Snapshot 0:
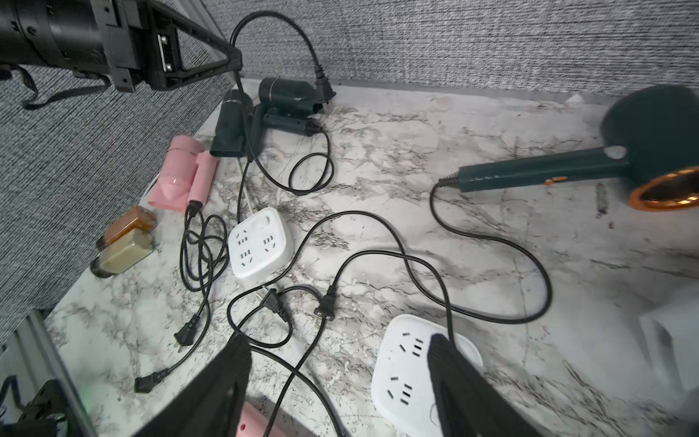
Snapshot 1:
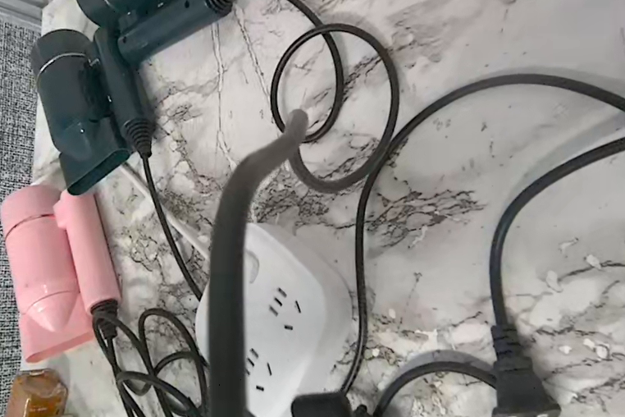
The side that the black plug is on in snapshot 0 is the left.
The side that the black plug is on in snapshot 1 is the right.
